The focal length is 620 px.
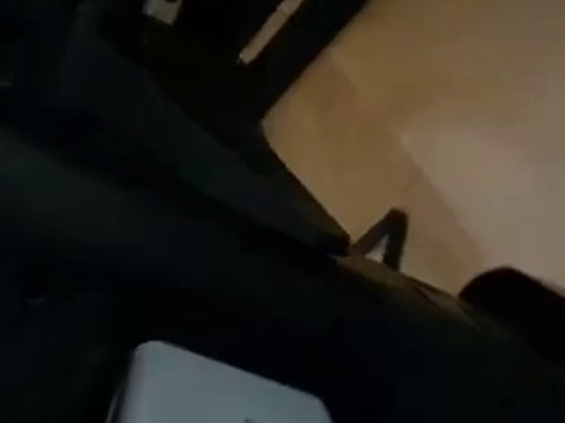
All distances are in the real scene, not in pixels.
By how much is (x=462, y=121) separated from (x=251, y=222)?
28.4 cm

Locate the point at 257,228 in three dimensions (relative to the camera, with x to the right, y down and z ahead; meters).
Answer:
(-0.004, 0.003, 0.102)

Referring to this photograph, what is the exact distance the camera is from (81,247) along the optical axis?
94mm

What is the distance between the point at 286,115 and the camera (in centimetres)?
53.1

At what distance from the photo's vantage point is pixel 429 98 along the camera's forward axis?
0.396 m

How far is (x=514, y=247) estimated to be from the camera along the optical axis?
29.5 centimetres

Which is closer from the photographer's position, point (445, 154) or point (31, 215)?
point (31, 215)

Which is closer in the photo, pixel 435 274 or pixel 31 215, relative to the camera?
pixel 31 215

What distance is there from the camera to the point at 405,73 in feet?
1.417

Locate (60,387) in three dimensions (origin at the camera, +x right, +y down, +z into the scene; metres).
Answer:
(-0.026, 0.020, 0.068)

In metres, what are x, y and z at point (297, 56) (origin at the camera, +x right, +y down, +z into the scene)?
(0.011, -0.136, 0.555)

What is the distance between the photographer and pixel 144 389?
6.6 centimetres

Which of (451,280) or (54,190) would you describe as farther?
(451,280)

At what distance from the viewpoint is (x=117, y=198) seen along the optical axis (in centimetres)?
9.5

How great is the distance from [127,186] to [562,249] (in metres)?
0.229

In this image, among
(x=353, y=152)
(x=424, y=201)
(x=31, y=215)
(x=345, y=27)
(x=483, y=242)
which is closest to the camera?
(x=31, y=215)

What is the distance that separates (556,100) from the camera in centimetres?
32.2

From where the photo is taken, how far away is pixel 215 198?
104 millimetres

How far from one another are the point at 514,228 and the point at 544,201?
1.7cm

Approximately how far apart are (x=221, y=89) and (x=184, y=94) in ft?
0.053

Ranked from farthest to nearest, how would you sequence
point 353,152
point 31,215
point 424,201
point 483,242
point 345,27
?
point 345,27
point 353,152
point 424,201
point 483,242
point 31,215

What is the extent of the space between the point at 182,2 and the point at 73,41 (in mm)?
37

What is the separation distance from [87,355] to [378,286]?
48 millimetres
